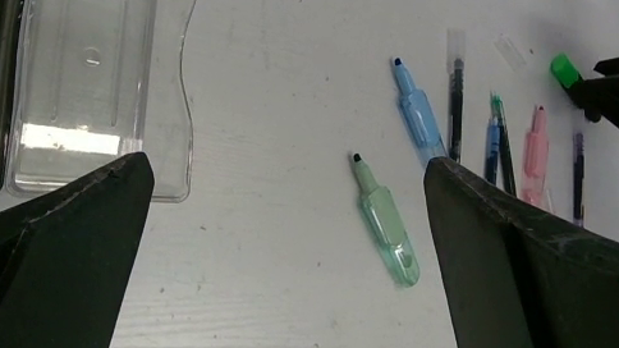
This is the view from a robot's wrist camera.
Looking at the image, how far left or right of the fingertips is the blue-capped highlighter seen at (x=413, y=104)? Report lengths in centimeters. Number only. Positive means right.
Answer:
9.6
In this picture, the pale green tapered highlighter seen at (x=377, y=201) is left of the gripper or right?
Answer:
right
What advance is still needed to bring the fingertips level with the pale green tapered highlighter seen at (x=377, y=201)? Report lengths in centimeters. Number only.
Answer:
10.9
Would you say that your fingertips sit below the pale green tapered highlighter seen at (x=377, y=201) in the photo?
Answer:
No.
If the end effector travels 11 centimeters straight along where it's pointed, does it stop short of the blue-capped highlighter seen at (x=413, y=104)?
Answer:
Yes.
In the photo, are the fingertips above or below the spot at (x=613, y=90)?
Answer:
Below.
